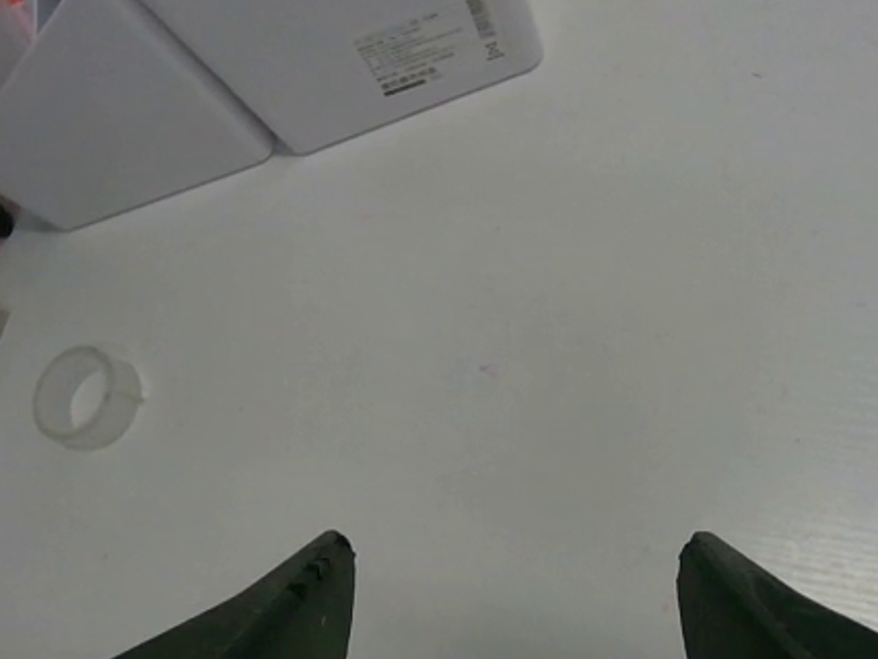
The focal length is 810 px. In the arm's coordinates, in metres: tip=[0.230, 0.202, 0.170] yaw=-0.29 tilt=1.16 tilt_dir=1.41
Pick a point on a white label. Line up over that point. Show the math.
White label: at (413, 54)
Where the gripper would land: (651, 619)
Offset right in the image ≈ -0.091 m
Offset up in the image ≈ 0.256 m
Image right, in the arm's axes = (cos(yaw), sin(yaw)) = (cos(-0.29), sin(-0.29)) = (0.958, -0.286)
Image up, in the arm's axes = (-sin(yaw), cos(yaw)) = (0.286, 0.958)
Move = offset right × image right + offset up × image up = -0.091 × (0.958, -0.286) + 0.256 × (0.286, 0.958) = (-0.014, 0.271) m
New position = tip + move = (0.230, 0.202) + (-0.014, 0.271) = (0.216, 0.473) m
Length of the move = √((-0.014)² + 0.271²) = 0.271 m
Lined up before the move (within 0.02 m)? 0.271 ≥ 0.02, so no
